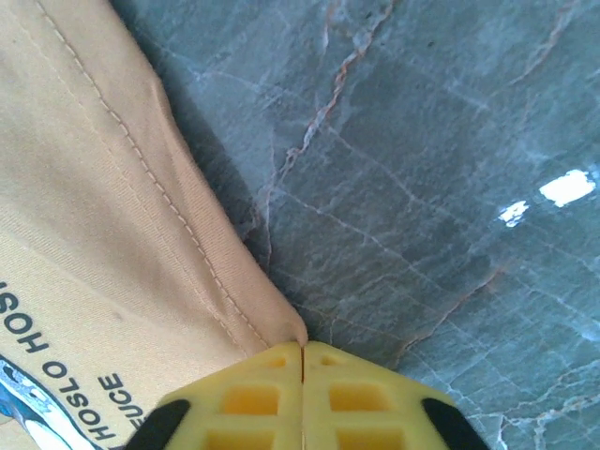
Depth of the spot at pixel <59, 325> from the viewer? Round it.
0.10 m
How far does the camera sit from the spot at pixel <285, 70>? Round it.
0.07 m
What distance is the spot at pixel <487, 127> from the camera at? Round it.
0.07 m
If I'm looking through this camera, how far away is the spot at pixel <292, 322>? Round it.
0.09 m
Need depth of the spot at pixel <226, 204> from the camera. Round it.
0.08 m
